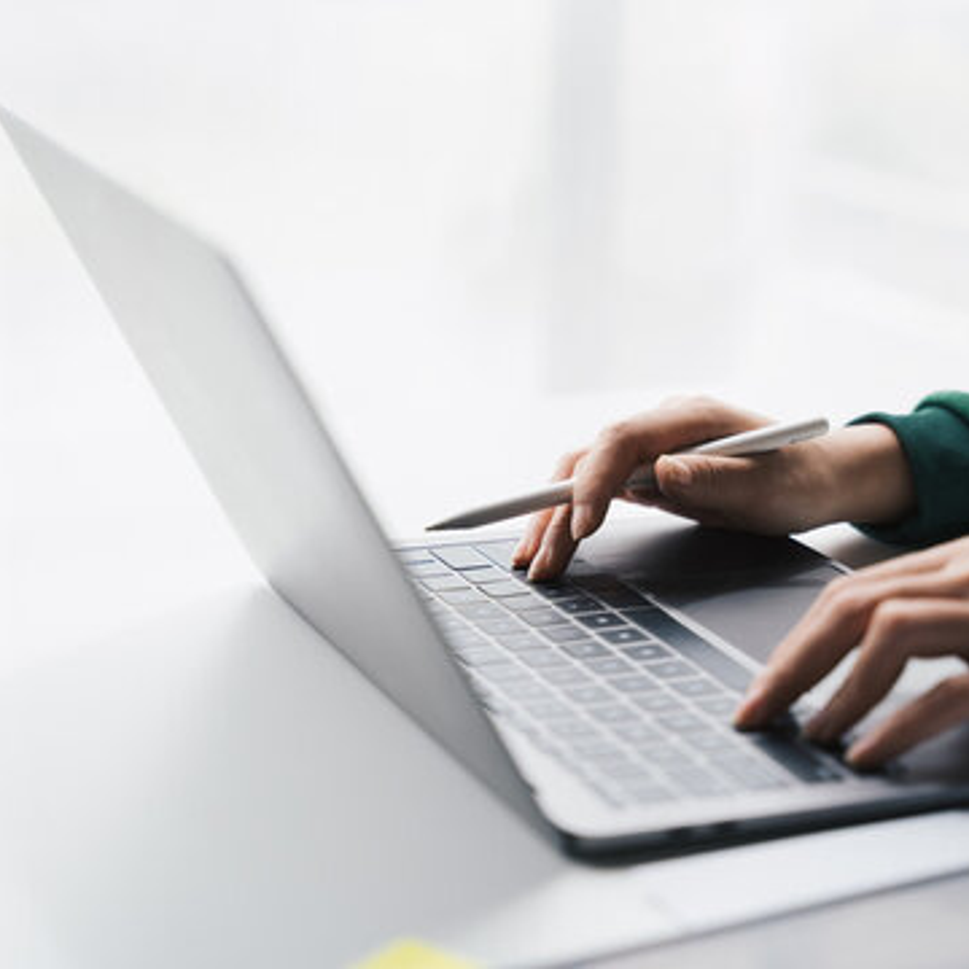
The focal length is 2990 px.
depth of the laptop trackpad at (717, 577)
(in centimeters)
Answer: 112.3cm
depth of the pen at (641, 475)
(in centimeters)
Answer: 117.1cm
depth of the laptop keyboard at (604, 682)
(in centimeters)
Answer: 101.9cm
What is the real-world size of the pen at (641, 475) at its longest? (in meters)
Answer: 0.162m
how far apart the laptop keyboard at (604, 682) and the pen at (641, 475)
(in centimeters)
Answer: 17.1cm
